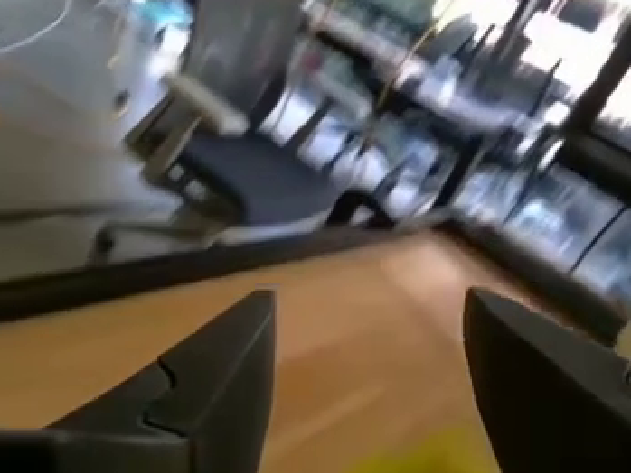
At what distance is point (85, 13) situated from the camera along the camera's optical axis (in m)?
4.271

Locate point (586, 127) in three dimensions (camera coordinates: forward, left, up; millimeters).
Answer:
(1110, -515, 208)

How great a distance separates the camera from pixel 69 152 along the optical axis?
8.130 ft

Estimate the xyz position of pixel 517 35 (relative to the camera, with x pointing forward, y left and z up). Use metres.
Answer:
(3.201, -1.119, 1.116)

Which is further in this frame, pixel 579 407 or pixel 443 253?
pixel 443 253

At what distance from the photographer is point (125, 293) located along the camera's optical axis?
43.2cm

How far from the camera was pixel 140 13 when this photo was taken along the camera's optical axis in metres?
4.579

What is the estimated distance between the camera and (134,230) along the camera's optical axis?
212.8 centimetres

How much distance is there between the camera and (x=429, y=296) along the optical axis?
62.7 cm

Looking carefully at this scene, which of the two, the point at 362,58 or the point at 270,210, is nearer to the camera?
the point at 270,210

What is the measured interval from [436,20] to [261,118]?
1.938 meters

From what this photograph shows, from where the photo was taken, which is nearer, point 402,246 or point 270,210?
point 402,246

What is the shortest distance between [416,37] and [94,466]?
147.29 inches

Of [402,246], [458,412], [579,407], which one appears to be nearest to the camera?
[579,407]

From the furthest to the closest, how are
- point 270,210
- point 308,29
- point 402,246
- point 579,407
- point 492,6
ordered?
point 492,6 > point 308,29 > point 270,210 > point 402,246 > point 579,407

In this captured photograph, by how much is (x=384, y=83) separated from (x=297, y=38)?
15.65 inches

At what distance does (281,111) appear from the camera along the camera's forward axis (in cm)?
224.5

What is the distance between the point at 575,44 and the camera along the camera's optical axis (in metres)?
3.073

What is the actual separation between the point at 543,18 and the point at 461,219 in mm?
2769

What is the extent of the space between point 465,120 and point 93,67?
2.362m

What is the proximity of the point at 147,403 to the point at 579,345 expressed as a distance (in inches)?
2.21

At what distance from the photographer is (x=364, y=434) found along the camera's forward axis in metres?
0.414

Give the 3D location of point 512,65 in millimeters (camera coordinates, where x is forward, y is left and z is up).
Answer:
(3199, -1085, 942)
